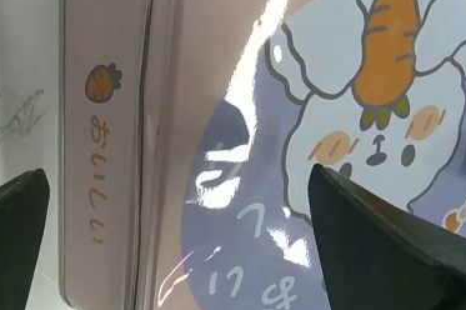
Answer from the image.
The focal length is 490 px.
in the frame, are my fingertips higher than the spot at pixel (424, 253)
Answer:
Yes.
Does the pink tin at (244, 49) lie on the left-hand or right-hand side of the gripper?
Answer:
Right.
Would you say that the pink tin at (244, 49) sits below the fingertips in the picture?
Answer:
No.
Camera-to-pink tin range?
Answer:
~138mm.
